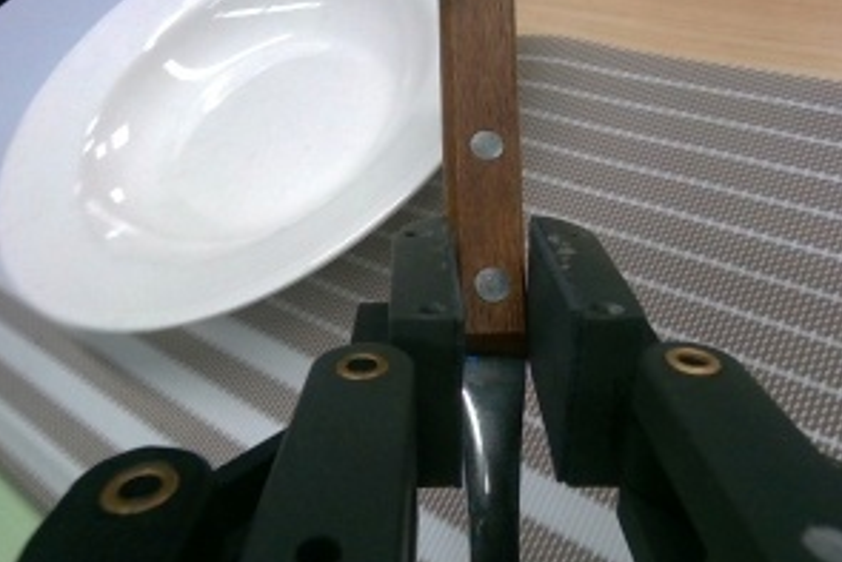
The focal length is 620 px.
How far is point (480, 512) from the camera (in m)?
0.096
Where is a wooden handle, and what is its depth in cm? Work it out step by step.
Location: (480, 112)
Opposite edges: (443, 149), (517, 146)
Apparent size = √((517 - 443)² + (149 - 146)²) = 74 px
True size ≈ 1.3 cm
Distance from the camera = focal length · true size / apparent size = 620 · 1.3 / 74 = 10.9 cm
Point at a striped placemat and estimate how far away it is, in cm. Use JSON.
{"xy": [817, 212], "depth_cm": 17.5}
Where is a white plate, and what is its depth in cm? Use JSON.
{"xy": [229, 135], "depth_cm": 26.1}
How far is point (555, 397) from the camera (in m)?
0.087
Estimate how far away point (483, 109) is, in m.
0.106
